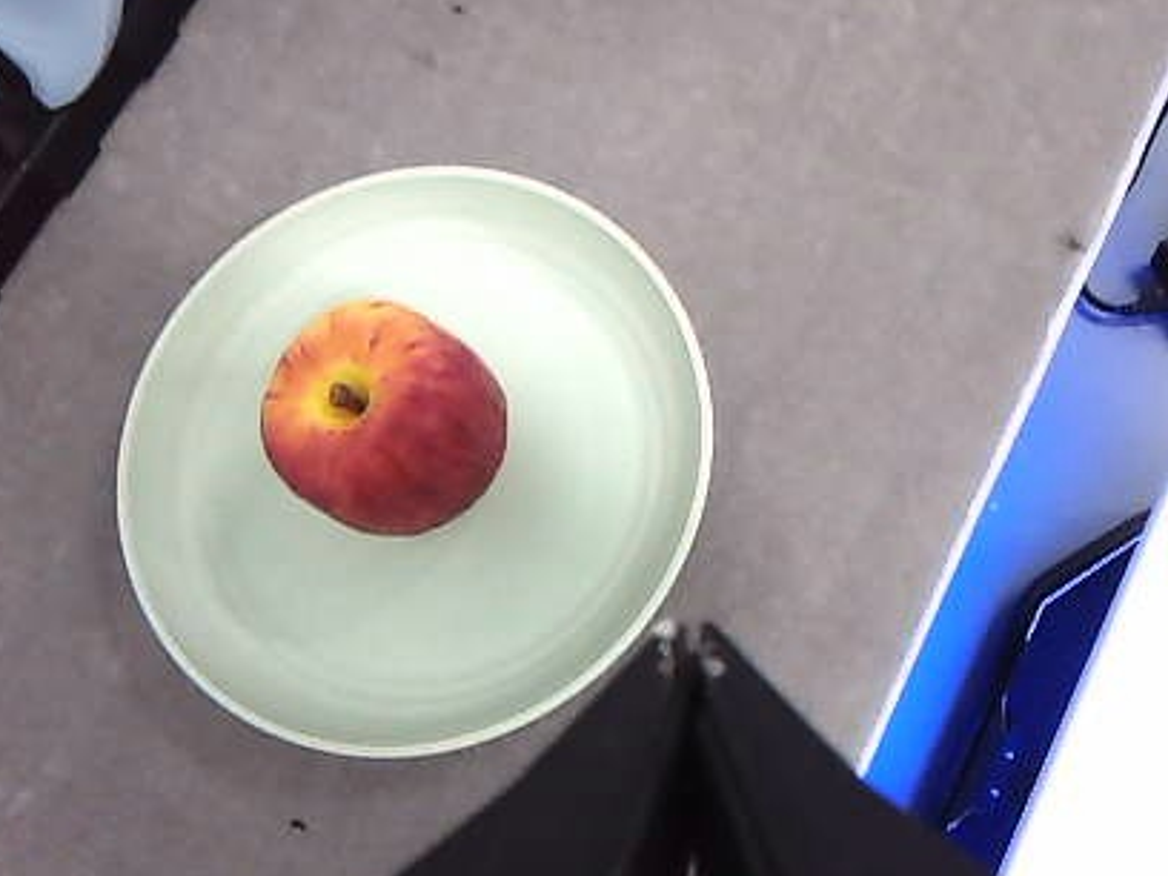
Q1. If the apple located at column 385, row 416 and the green plate located at column 359, row 645 were moved into a crowded drawer, which would need the smaller clear patch, the apple located at column 385, row 416 or the green plate located at column 359, row 645?
A: the green plate
B: the apple
A1. B: the apple

Q2. If you need the shorter item, which of the green plate located at column 359, row 645 or the apple located at column 385, row 416 should you not choose?
A: the green plate
B: the apple
A2. A: the green plate

